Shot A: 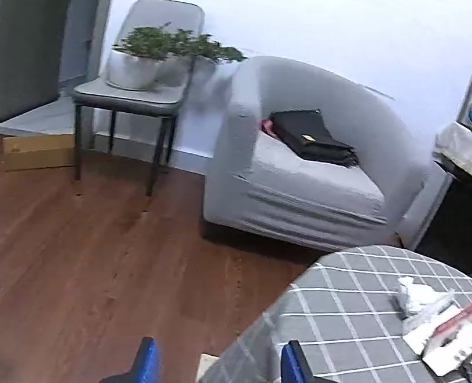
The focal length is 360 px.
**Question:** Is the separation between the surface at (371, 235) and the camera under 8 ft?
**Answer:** yep

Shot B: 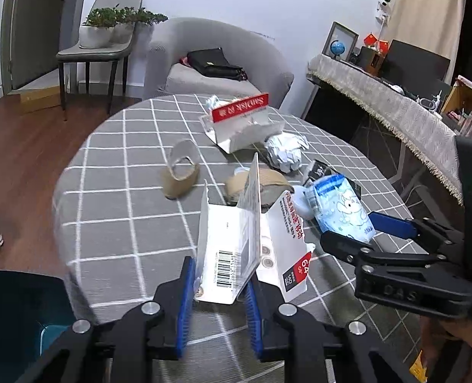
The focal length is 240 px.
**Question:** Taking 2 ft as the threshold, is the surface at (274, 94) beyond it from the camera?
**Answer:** yep

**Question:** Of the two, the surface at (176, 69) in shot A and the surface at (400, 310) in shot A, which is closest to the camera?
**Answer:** the surface at (400, 310) in shot A

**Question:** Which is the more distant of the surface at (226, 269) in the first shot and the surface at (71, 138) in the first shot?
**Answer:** the surface at (71, 138) in the first shot

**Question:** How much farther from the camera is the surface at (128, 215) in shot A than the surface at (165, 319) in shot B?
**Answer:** 4.0 ft

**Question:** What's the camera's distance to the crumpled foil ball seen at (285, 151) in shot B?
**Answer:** 0.8 ft

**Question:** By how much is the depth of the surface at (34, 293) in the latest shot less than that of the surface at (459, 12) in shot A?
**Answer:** 3.4 ft

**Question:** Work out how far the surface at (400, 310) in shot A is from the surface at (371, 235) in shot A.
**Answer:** 2.9 ft

